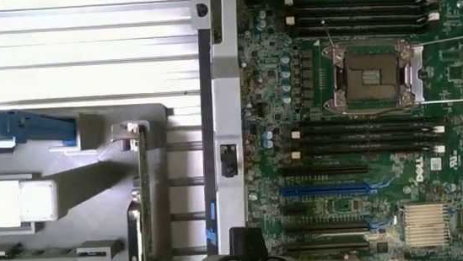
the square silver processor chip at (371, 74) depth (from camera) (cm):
34.9
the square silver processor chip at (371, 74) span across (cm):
5.6
